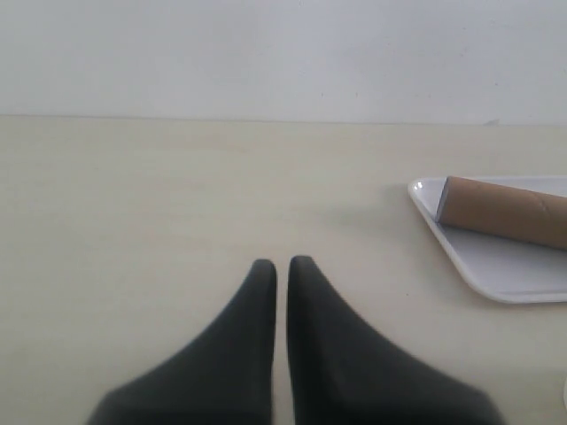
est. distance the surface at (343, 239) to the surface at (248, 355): 14.5 inches
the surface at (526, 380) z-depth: 11.9 inches
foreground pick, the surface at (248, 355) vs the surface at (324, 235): The surface at (248, 355)
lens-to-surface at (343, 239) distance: 16.9 inches
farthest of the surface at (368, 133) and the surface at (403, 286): The surface at (368, 133)
